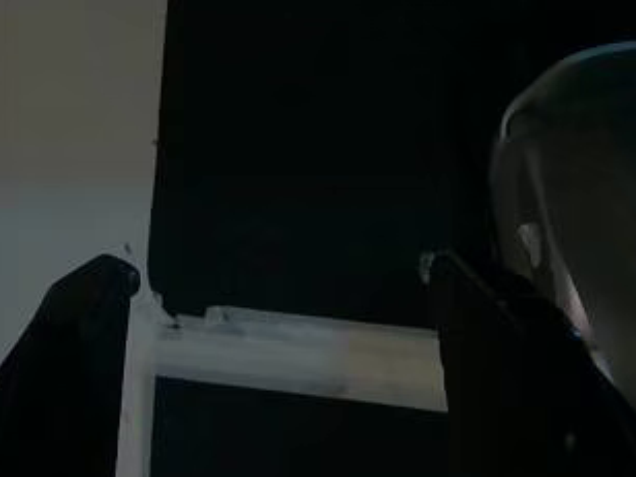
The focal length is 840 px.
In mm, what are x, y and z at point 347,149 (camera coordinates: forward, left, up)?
(658, -22, 70)

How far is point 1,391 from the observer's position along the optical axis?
7.6cm

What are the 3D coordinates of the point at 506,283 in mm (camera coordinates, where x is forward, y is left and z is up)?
(96, -20, -5)

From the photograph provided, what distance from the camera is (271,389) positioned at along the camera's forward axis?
72.9 centimetres

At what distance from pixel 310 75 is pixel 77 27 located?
7.76 inches

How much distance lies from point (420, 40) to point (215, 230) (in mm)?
223

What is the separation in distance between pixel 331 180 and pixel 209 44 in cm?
14.4

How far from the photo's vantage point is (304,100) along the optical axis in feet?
2.137

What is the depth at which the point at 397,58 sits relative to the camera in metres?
0.634

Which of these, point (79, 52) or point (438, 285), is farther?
point (79, 52)

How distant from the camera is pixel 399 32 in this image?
62.8 centimetres

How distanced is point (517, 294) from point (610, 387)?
0.016m

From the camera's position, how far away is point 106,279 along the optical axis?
9.5cm

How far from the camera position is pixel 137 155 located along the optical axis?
2.241ft

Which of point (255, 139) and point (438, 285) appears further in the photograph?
point (255, 139)

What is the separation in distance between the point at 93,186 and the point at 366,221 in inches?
9.08

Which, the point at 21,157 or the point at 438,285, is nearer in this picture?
the point at 438,285

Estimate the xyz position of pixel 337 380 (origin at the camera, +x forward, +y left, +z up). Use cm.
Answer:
(71.8, -1.4, -11.8)

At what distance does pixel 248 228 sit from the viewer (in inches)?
27.03

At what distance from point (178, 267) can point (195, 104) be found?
0.140 meters

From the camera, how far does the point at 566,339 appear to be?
85mm
